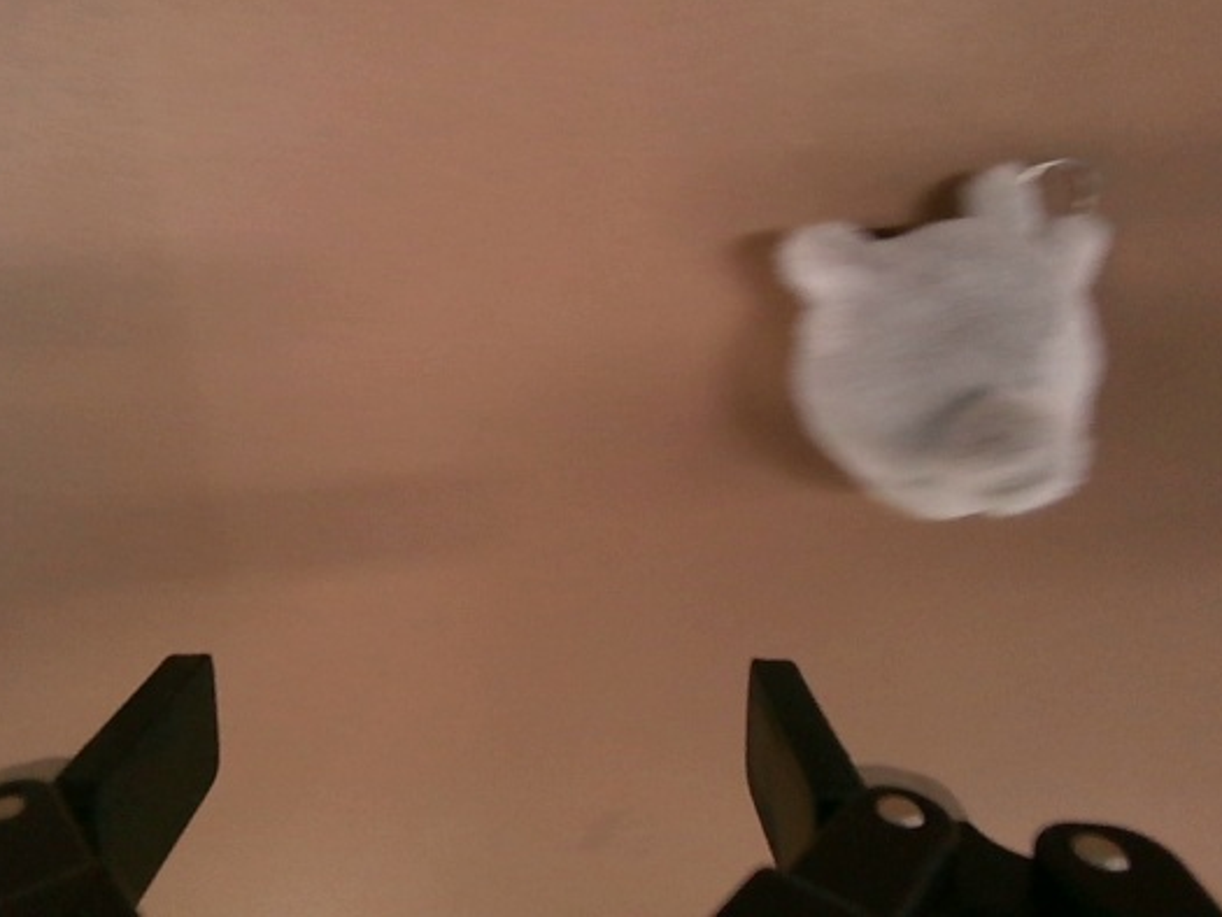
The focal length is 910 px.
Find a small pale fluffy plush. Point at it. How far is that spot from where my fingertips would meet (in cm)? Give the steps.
Where the fingertips would meet: at (481, 709), depth: about 16.4 cm
Small pale fluffy plush: at (953, 352), depth: about 26.4 cm
Forward = object depth - fingertip depth = 26.4 - 16.4 = 10.0 cm
Right of the fingertips: about 13.2 cm
Down from the fingertips: about -6.7 cm
Total distance = sqrt(forward^2 + right^2 + down^2) = sqrt(10.0^2 + 13.2^2 + (-6.7)^2) = 17.9 cm
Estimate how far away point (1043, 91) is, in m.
0.292
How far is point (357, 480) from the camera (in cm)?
32.8
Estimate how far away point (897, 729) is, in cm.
35.2
